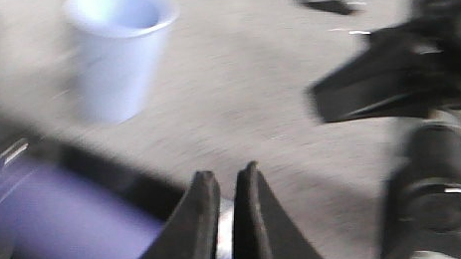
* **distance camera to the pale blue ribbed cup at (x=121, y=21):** 0.449 meters
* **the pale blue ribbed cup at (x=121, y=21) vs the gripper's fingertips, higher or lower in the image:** higher
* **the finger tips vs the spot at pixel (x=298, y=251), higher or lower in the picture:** higher
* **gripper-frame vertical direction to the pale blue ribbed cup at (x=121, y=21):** down
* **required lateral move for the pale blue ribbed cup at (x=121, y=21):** left
